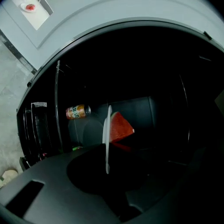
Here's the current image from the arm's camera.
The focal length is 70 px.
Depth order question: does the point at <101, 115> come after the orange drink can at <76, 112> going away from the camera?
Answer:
yes
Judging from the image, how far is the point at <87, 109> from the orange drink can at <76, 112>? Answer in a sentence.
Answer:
They're about 5.0 cm apart.
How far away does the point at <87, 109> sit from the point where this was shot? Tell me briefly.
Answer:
Around 27.9 cm.
